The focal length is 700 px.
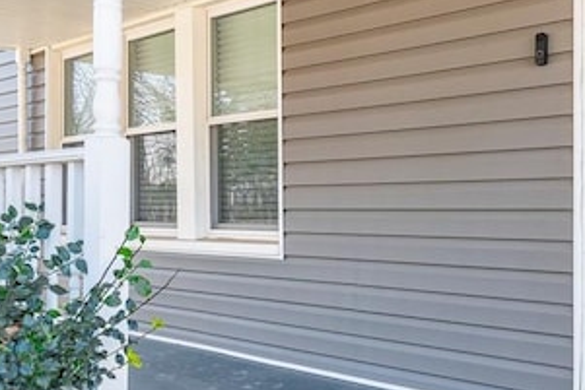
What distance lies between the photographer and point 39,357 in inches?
64.8

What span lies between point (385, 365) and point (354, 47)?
162 cm

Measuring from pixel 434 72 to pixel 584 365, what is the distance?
145cm

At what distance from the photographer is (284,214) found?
3.94 m

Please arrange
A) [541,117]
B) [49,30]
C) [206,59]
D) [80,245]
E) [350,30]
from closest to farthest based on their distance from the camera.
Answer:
[80,245] < [541,117] < [350,30] < [206,59] < [49,30]

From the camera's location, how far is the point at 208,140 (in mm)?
4543

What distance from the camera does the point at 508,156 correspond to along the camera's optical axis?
2.95m

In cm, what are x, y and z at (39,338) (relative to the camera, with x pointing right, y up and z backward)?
(-58, -34, -166)

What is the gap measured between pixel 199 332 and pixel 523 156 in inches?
94.4

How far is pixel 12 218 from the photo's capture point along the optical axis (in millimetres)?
1859

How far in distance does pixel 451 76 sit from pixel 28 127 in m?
4.21

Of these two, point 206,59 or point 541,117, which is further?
point 206,59

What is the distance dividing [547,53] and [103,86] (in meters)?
1.82

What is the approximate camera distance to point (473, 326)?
306cm

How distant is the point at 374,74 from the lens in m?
3.48

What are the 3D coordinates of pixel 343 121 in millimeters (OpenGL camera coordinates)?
(270, 386, -3635)

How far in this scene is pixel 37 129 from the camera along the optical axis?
610 cm

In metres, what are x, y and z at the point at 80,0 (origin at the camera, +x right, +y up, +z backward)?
(-1.40, 1.30, -4.78)

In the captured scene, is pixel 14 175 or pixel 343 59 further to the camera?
pixel 343 59

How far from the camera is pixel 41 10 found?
16.5 ft

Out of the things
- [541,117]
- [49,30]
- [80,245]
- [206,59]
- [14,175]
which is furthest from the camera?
[49,30]

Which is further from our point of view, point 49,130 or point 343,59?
point 49,130

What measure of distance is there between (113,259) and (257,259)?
7.33 ft
